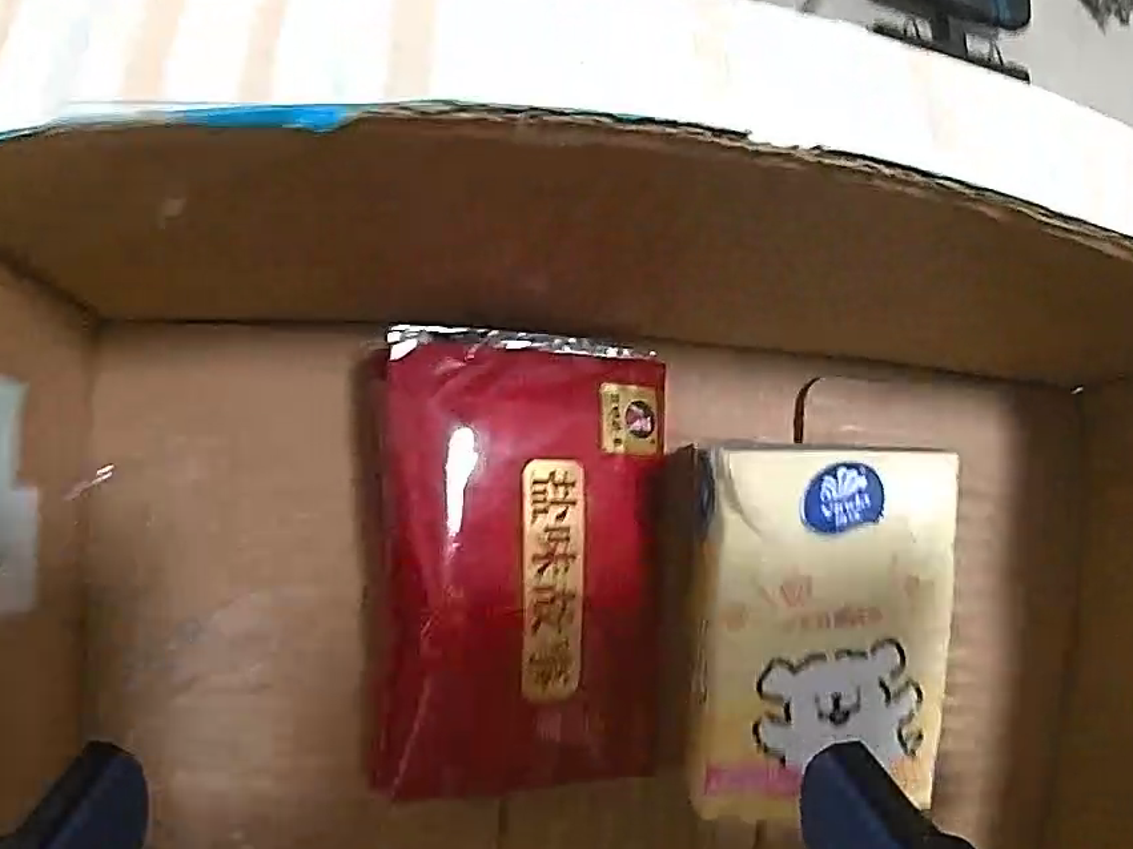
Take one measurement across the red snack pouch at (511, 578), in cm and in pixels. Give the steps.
Real size ≈ 11.7 cm
Opposite edges: (505, 795), (518, 344)
Size in the image = √((518 − 505)² + (795 − 344)²) = 451 px
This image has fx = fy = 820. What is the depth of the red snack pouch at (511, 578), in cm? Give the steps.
Distance = focal length × real size / size in the image = 820 × 11.7 / 451 = 21.3 cm
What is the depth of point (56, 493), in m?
0.20
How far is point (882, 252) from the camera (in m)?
0.14
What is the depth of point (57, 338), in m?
0.19
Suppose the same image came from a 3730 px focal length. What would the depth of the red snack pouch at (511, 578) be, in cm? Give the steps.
Distance = focal length × real size / size in the image = 3730 × 11.7 / 451 = 96.8 cm
